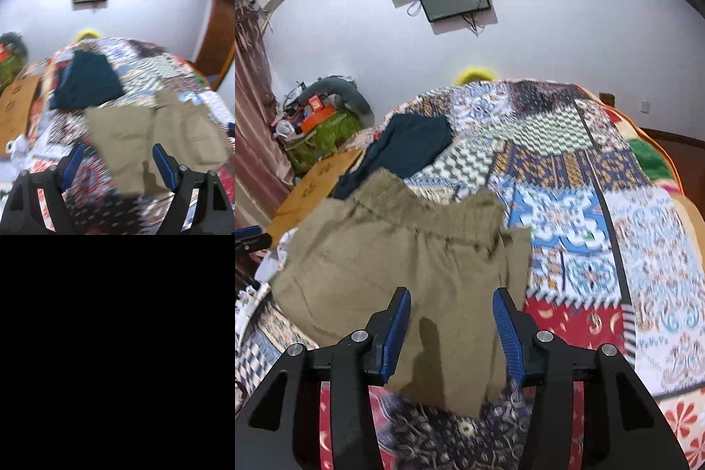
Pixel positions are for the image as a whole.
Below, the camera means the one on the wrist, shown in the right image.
- far object point x=388, y=133 vs point x=458, y=220: Point x=388, y=133
- depth reading for the folded dark teal garment at x=406, y=148: 20.3 inches
- measured distance the folded dark teal garment at x=406, y=148 to point x=388, y=133: 4.0 inches
- further back: point x=263, y=301 or point x=481, y=106: Point x=481, y=106
- farther from lens, point x=443, y=376 or point x=530, y=349: Point x=443, y=376
- straight-line distance point x=458, y=220 to point x=383, y=376: 6.2 inches
- distance point x=443, y=376 to point x=263, y=301: 10.6 inches
- point x=383, y=376 camera depth: 2.4 inches
